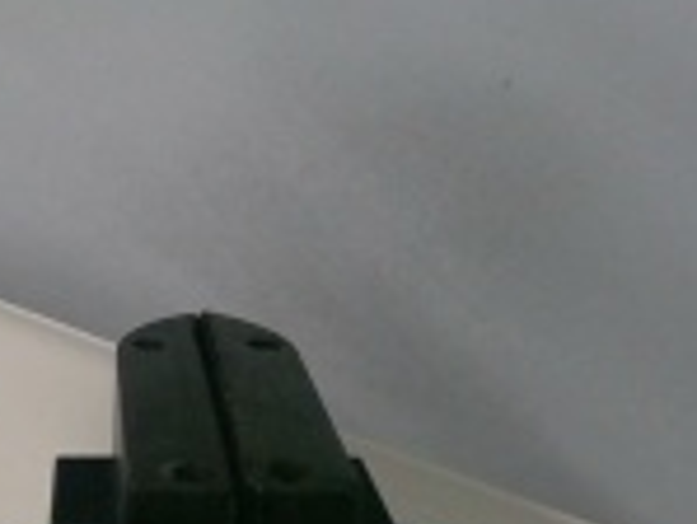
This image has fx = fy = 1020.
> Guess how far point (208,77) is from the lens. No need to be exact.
Looks like 17cm.
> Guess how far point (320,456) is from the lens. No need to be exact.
Looks like 8cm.
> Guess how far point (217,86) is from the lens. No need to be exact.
Looks like 17cm.
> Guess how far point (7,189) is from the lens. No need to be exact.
Looks like 16cm.
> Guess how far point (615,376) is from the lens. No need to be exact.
Looks like 15cm.
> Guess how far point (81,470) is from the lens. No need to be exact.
Looks like 8cm.
